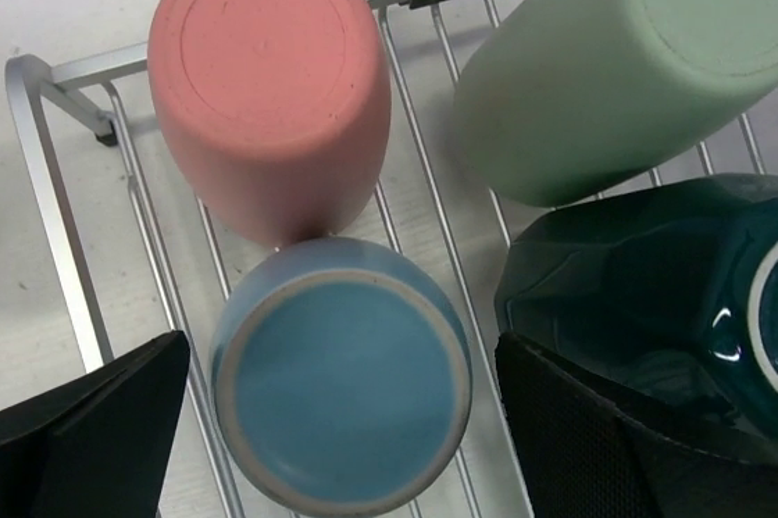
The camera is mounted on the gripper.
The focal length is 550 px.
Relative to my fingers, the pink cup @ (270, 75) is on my left.
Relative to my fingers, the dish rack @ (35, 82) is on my left.
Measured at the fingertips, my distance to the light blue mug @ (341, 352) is 2.5 cm.
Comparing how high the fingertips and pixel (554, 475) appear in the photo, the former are higher.
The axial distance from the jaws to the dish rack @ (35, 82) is 8.6 cm.
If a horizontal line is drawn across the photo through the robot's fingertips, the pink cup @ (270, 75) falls above it.
